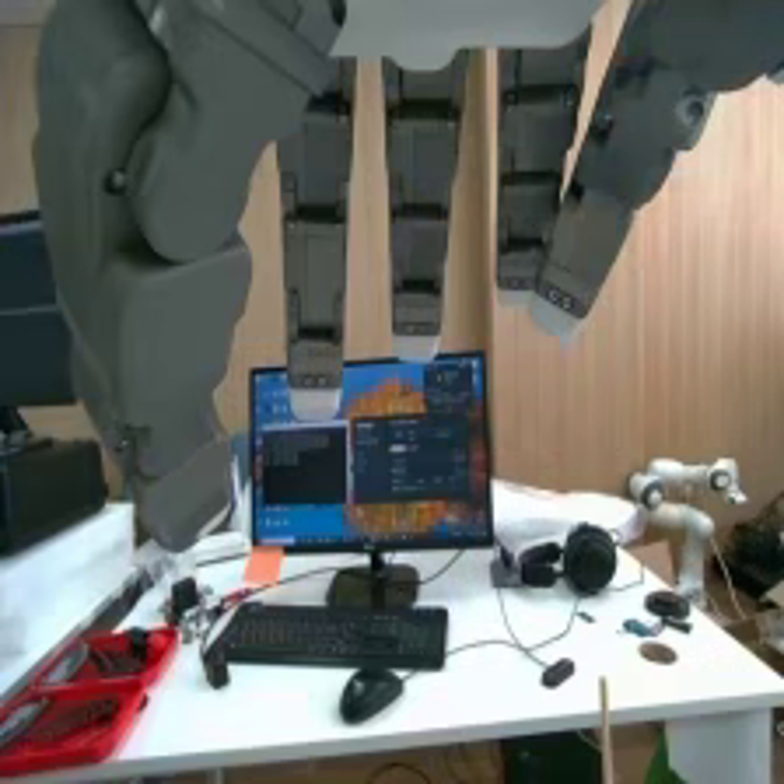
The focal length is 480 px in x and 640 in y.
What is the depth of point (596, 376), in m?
2.633
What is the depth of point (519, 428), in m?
2.611
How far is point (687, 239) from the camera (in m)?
2.686
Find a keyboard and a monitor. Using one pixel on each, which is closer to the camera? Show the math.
Keyboard: at (334, 635), depth ≈ 90.7 cm
Monitor: at (372, 456), depth ≈ 107.9 cm
Comparison: 90.7 < 107.9
Answer: keyboard
